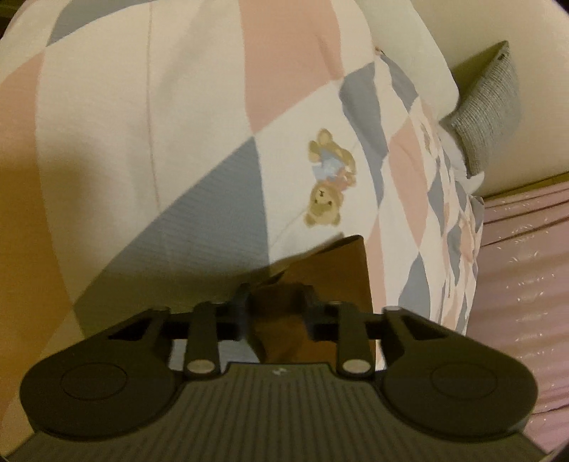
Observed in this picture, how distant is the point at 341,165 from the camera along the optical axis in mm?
202

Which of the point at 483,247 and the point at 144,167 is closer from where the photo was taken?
the point at 144,167

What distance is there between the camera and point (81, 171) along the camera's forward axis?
0.315ft

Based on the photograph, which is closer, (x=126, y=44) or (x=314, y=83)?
(x=126, y=44)

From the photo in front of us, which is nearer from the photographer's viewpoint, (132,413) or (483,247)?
(132,413)

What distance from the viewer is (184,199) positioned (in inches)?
5.07

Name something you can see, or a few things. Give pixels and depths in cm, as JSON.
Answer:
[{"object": "grey knitted cushion", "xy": [487, 114], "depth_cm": 57.0}, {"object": "sleeve", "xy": [330, 270], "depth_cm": 18.0}]

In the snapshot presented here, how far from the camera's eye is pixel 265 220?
155mm

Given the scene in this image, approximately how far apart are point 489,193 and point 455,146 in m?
1.06

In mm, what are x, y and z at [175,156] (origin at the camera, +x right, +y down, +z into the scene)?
(-54, -37, 124)

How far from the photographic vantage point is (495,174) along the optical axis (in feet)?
3.88

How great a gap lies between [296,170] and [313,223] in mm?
37

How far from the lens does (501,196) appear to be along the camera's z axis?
1269 mm

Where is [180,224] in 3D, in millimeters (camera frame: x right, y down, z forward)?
(-51, -3, 128)

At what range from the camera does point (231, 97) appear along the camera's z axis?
14.1 cm

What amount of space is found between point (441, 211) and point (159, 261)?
1.590 feet

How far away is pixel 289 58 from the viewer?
170 mm

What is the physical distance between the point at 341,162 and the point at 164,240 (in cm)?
14.4
